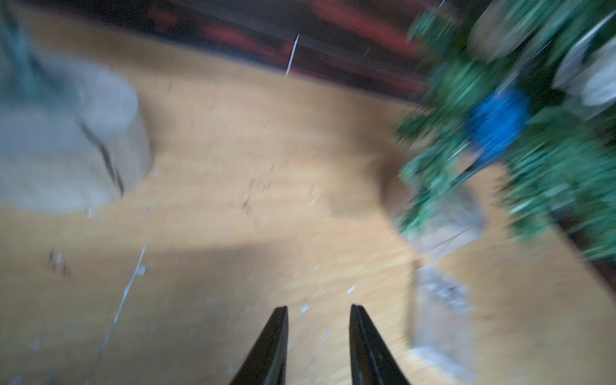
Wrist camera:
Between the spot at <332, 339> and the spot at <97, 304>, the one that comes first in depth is the spot at <97, 304>.
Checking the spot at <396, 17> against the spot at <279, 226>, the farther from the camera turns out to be the spot at <396, 17>.
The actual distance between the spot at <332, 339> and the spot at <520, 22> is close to 21.5 cm.
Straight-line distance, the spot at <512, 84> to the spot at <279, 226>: 19.2 cm.
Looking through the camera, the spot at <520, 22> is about 11.1 cm away.
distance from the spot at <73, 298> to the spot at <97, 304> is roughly 1.2 cm
